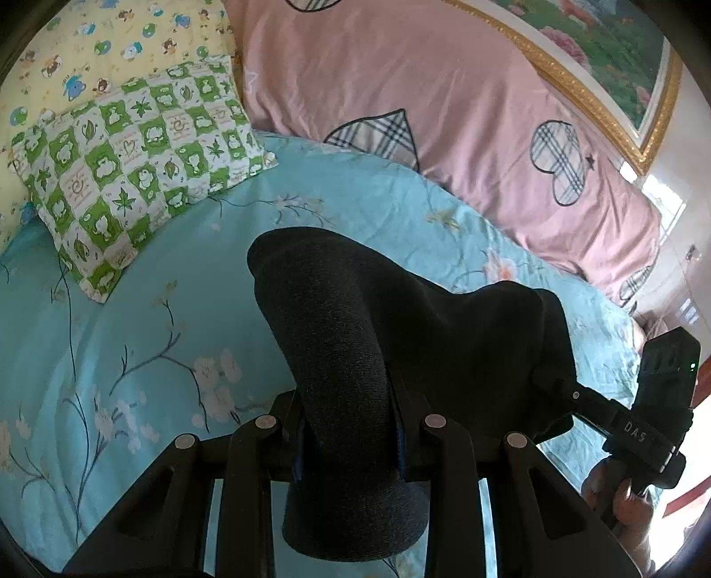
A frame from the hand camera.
Q1. How far does the camera sit from the pink quilt located at [400, 89] in centimeters?
A1. Approximately 34.2 cm.

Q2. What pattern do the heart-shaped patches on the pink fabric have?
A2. A plaid check pattern

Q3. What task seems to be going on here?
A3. A dark piece of clothing or cloth is being picked up or handled with grippers.

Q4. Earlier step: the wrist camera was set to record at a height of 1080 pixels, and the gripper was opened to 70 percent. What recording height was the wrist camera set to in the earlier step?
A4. 1080 pixels

Q5. What distance is there between the point at [167, 110] and the pink quilt located at [400, 89] in centimeters?
A5. 34.5 cm or so.

Q6. What's the as-the-crow-flies distance from the green-and-white checked pillow located at [133, 165] to the point at [436, 339] in centimeters?
A6. It's about 32.8 cm.

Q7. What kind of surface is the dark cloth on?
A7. It is on a bed covered with a turquoise floral sheet.

Q8. Quick check: how far is the point at [300, 108] from the point at [383, 473] in centimeters?
A8. Estimated: 50.1 cm.

